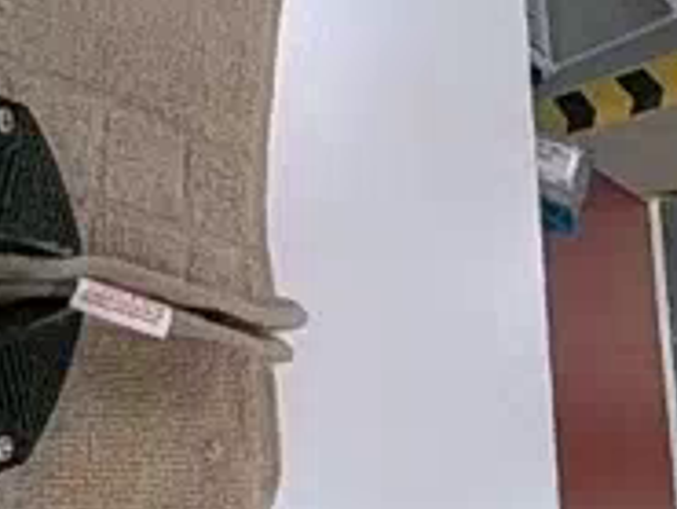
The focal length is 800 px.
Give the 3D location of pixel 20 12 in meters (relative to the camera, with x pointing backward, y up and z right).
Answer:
(-0.225, 0.068, -0.089)

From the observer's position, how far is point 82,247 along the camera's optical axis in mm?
211

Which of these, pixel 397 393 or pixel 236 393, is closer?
pixel 236 393

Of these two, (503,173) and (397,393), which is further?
(503,173)

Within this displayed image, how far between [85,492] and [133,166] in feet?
0.31

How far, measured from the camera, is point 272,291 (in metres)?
0.27

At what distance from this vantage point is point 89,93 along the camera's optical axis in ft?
0.77

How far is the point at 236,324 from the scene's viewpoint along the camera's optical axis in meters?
0.25

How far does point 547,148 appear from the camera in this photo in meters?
2.09

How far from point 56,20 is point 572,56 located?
7.153 ft

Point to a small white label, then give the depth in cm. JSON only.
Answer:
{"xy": [122, 305], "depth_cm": 20.0}

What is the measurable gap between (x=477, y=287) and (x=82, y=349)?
0.709ft

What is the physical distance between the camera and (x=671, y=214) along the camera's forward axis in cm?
313.8

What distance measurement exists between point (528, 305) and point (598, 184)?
235.5 centimetres

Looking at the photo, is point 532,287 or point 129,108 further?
point 532,287

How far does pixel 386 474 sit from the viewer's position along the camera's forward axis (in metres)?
0.31

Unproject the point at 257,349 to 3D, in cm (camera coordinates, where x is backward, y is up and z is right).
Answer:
(-24.9, -3.0, -2.5)

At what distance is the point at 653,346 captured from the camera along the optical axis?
276.1 cm
